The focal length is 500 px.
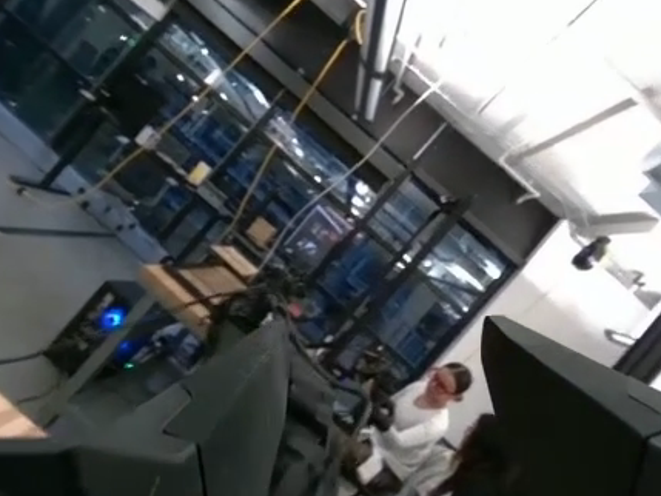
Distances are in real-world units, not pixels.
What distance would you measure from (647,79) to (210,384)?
3.343m

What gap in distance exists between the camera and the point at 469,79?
4.121 m

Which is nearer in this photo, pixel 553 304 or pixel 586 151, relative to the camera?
pixel 586 151

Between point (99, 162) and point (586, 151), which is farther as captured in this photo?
point (99, 162)

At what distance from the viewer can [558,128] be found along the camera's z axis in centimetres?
376.1

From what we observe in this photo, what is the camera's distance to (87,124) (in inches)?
175.40

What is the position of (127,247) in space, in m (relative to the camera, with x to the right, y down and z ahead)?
(-1.840, -0.006, 4.533)

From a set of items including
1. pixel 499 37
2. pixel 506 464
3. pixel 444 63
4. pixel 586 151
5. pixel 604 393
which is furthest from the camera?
pixel 444 63

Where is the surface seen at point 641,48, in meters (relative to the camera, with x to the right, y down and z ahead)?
(1.641, -1.052, 2.590)

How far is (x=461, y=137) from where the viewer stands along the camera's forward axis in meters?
4.810

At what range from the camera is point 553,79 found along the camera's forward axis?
3323 mm

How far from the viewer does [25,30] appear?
4.464m

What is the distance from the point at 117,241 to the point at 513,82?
354.5 cm

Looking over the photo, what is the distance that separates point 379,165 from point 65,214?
8.890ft

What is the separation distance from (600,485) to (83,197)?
16.357ft

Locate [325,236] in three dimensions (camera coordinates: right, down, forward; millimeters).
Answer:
(-34, -86, 3771)

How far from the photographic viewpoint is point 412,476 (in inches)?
91.31

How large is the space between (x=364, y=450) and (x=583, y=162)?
294.3 cm

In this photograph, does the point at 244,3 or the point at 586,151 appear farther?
the point at 244,3

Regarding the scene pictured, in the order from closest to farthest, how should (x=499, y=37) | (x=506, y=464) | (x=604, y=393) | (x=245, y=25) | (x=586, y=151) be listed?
(x=604, y=393) < (x=506, y=464) < (x=499, y=37) < (x=586, y=151) < (x=245, y=25)

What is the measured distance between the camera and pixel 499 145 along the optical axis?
4.654 meters

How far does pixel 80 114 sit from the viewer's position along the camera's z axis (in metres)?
4.459

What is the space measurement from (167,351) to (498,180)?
11.405 feet
